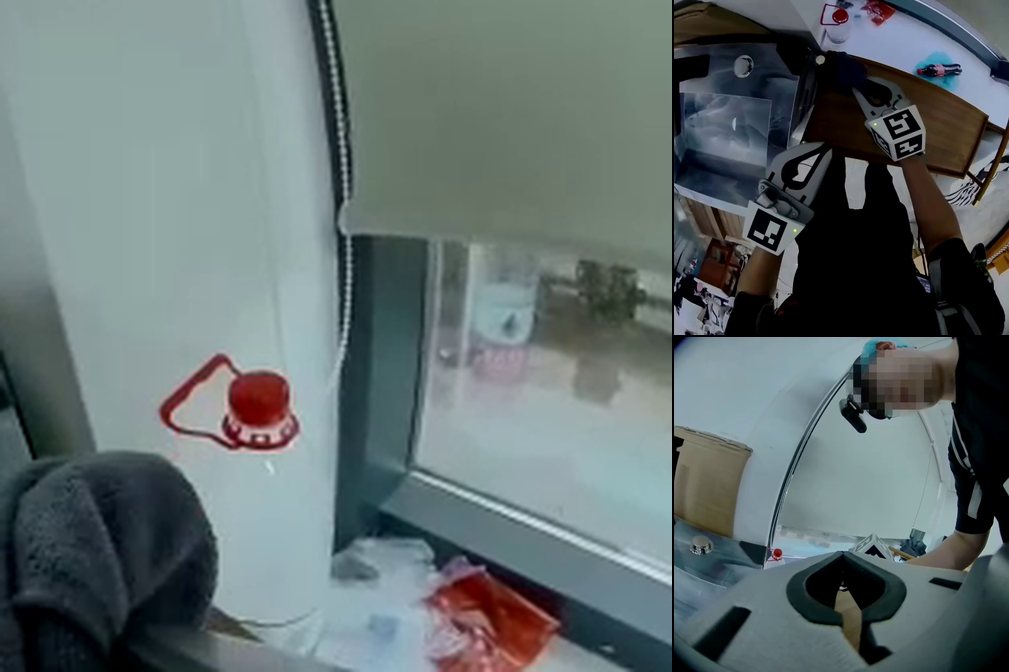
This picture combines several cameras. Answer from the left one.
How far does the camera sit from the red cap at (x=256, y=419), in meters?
0.26 m
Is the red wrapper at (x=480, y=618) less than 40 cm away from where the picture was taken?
no
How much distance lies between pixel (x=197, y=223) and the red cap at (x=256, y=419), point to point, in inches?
4 in
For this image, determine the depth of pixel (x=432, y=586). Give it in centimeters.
49 cm
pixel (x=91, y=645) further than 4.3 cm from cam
yes
